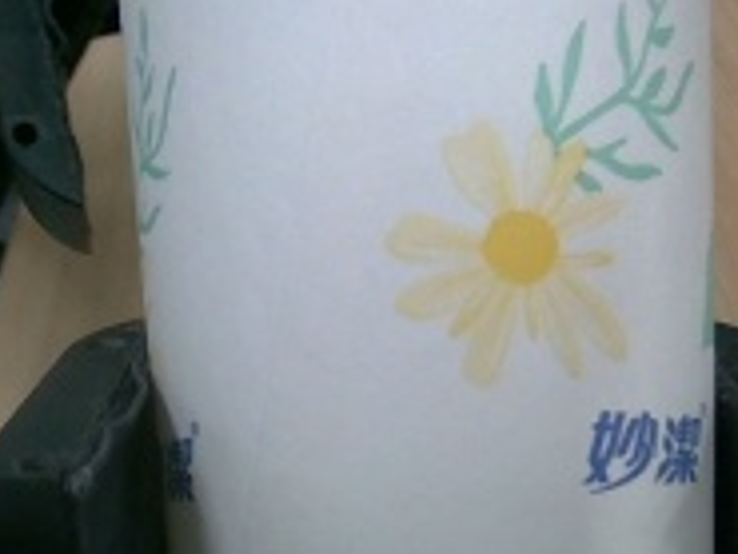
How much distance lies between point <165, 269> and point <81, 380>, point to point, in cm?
approximately 1.4 centimetres

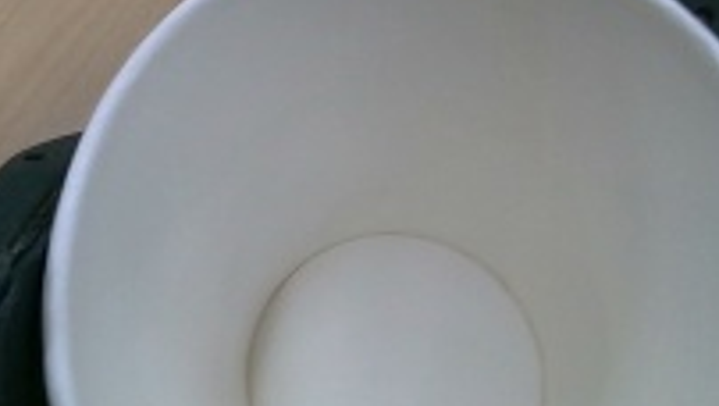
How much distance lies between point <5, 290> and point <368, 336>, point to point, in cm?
approximately 5.8 centimetres

